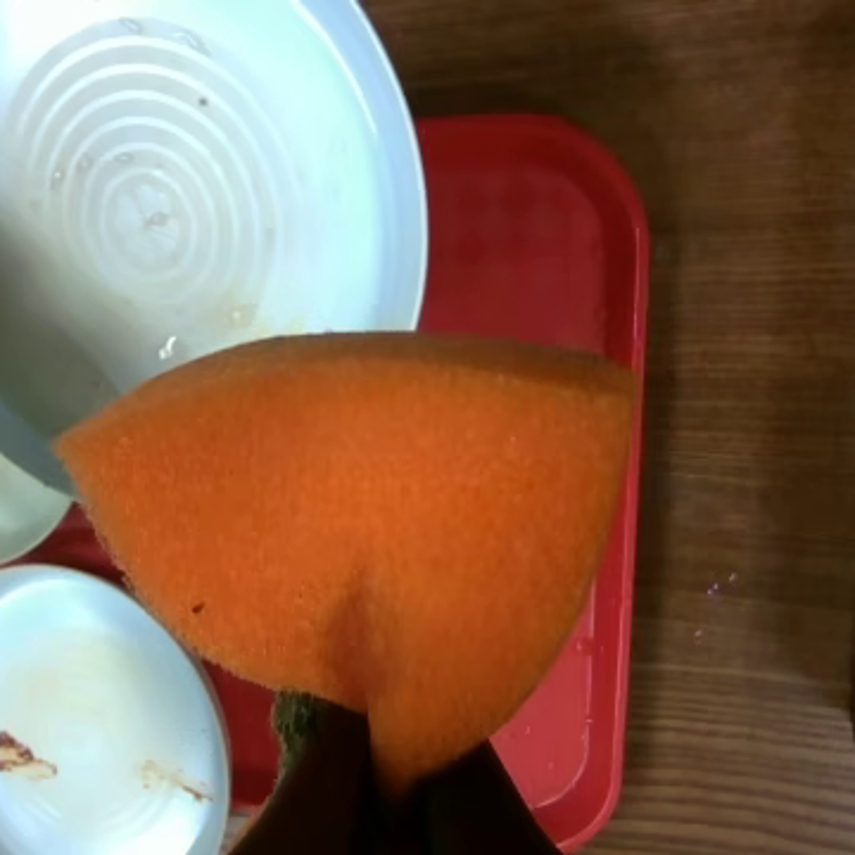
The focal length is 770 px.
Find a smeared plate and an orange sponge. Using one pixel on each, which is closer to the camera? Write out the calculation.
Smeared plate: pixel (62, 725), depth ≈ 38.7 cm
Orange sponge: pixel (347, 488), depth ≈ 7.4 cm
Comparison: 7.4 < 38.7
Closer: orange sponge
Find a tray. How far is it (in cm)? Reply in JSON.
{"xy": [537, 222], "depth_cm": 28.0}
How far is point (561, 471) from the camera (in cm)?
7.3
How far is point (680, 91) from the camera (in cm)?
26.2
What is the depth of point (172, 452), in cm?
7.8
